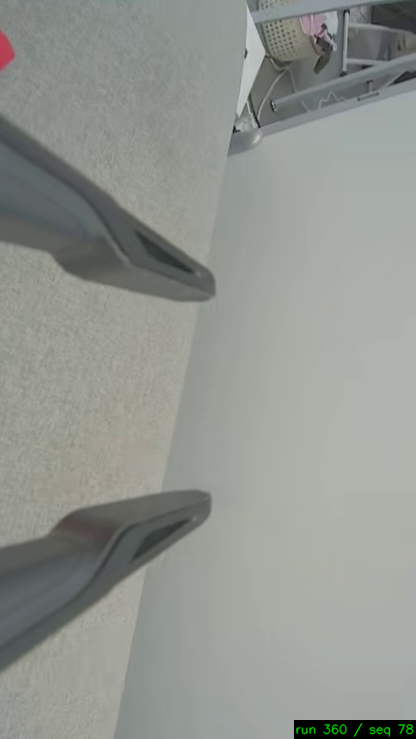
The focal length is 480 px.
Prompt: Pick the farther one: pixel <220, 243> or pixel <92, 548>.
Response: Pixel <220, 243>.

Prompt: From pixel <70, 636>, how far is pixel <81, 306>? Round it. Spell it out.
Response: Twenty-three centimetres.

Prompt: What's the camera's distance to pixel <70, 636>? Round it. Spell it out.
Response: Thirty-three centimetres.

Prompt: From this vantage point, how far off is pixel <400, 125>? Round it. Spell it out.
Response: Seventy-one centimetres.

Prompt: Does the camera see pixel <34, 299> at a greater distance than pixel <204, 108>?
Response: Nope.

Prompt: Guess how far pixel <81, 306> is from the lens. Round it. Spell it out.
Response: Thirty-four centimetres.

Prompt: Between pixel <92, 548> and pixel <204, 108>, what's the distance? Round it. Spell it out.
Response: Fifty-one centimetres.

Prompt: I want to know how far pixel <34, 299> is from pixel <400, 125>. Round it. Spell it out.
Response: Sixty-six centimetres.

